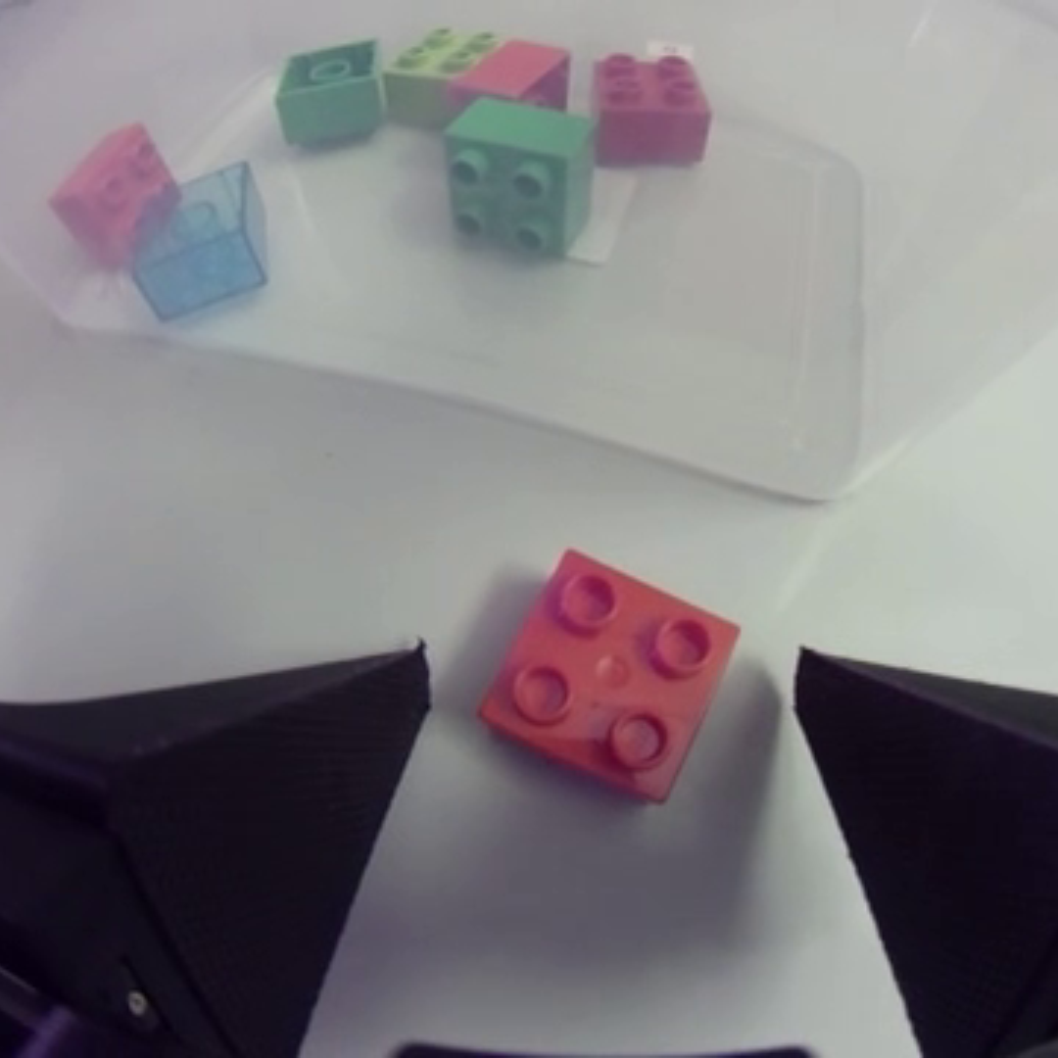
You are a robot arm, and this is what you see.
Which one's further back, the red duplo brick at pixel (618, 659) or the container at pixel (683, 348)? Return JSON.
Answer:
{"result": "container"}
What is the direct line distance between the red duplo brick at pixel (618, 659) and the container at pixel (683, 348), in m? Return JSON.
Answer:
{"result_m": 0.079}
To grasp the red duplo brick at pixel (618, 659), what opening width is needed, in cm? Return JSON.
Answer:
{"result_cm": 3.1}
